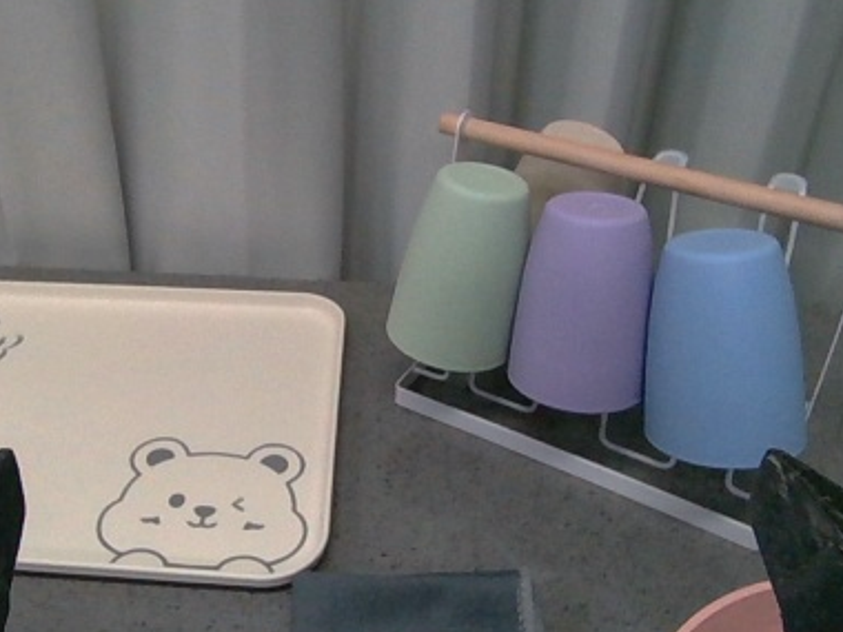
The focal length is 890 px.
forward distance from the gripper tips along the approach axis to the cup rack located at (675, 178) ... 36cm
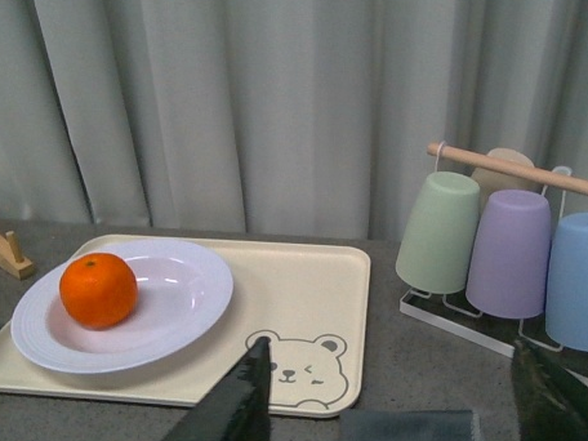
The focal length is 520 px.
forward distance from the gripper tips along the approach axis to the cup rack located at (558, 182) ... 37cm
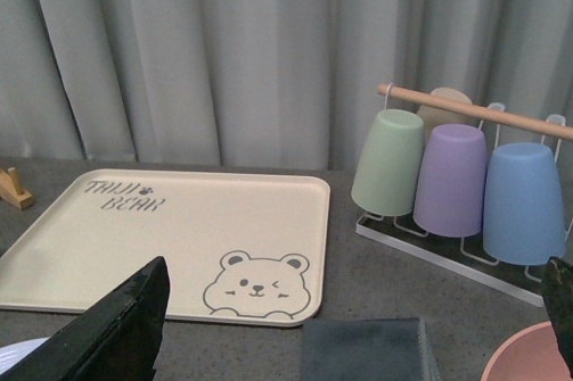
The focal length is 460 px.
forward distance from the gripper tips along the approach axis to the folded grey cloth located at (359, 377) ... 17cm
